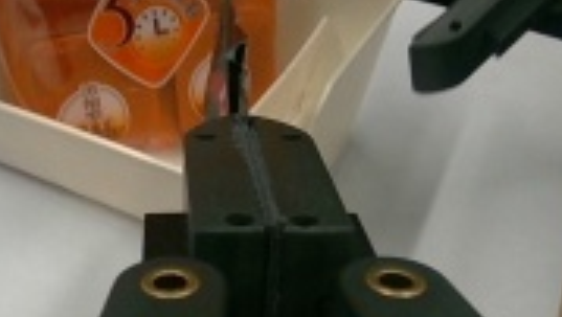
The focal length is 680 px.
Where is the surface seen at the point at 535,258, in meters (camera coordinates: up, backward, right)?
(-0.048, -0.336, 0.119)

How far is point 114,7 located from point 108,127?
2.19 inches

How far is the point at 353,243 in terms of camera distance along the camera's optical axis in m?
0.086

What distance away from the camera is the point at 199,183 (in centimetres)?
9.5

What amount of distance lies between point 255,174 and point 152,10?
23.2cm

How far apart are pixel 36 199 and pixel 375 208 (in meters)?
0.169

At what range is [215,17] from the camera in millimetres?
333

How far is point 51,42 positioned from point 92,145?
0.049m

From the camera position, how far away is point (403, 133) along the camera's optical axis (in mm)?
397

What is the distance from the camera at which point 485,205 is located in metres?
0.360

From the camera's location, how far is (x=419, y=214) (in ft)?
1.144

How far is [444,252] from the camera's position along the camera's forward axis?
33.1 centimetres

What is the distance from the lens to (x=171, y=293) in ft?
0.242

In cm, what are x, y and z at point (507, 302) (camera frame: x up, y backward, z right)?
(-6.5, -31.3, 9.9)

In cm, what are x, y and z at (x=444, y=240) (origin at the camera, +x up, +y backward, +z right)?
(-4.0, -33.8, 7.8)

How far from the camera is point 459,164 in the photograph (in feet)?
1.252
